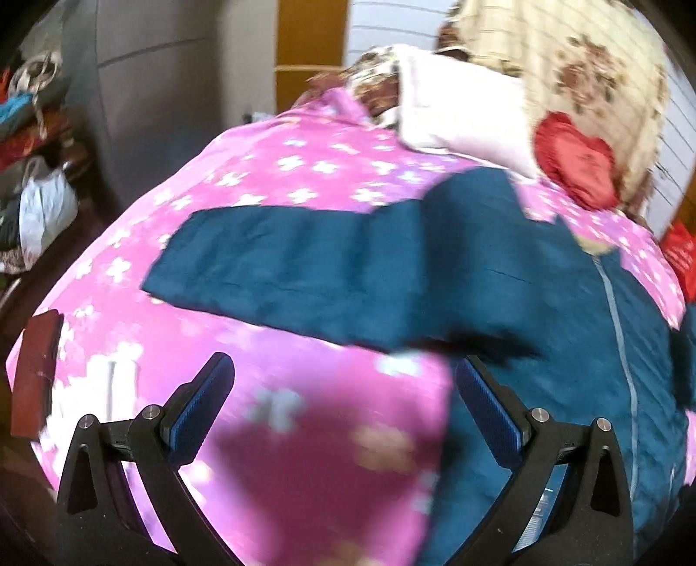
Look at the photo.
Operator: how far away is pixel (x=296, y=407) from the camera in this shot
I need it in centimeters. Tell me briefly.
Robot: Measured from the camera, pixel (x=296, y=407) is 17.2 cm away.
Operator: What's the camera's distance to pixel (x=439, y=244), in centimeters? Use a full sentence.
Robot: From the look of it, pixel (x=439, y=244) is 20.7 cm from the camera.
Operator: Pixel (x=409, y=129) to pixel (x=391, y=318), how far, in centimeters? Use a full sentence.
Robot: A string stretched from pixel (x=409, y=129) to pixel (x=391, y=318) would measure 52.5 cm.
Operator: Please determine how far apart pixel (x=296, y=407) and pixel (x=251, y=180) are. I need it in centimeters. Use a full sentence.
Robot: Measured point to point, pixel (x=296, y=407) and pixel (x=251, y=180) are 32.9 cm apart.
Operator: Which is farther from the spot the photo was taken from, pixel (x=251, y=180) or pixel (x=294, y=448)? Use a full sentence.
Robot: Between pixel (x=251, y=180) and pixel (x=294, y=448), the object deeper in the scene is pixel (x=251, y=180).
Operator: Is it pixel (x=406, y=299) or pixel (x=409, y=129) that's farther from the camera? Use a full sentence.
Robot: Of pixel (x=406, y=299) and pixel (x=409, y=129), the more distant from the viewpoint is pixel (x=409, y=129).
